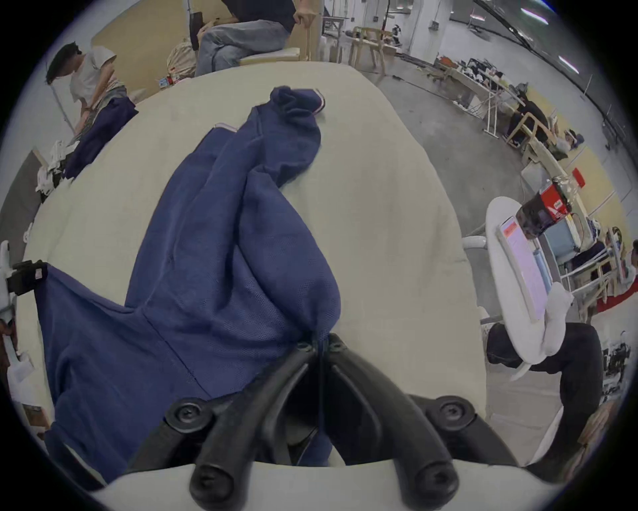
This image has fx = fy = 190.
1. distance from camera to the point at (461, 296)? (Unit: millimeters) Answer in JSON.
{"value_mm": 138}
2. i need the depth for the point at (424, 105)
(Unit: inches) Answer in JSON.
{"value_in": 53.8}
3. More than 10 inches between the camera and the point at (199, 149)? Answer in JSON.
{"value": false}
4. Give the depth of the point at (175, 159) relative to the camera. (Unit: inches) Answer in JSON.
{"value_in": 7.1}
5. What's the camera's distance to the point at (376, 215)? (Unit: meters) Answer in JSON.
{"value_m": 0.162}
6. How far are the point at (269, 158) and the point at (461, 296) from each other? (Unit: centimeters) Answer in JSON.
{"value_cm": 22.4}
